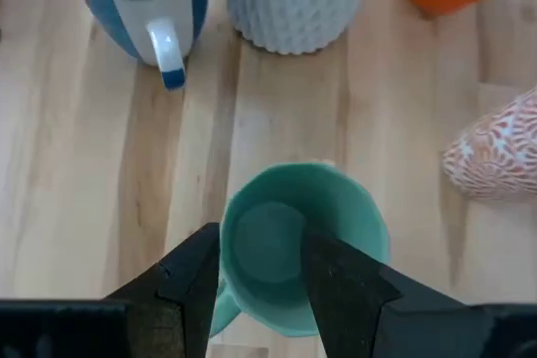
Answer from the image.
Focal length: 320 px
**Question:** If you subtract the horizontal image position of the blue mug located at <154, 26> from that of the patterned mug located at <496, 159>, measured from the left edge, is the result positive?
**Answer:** yes

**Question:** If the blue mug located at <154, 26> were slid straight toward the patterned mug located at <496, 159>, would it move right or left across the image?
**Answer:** right

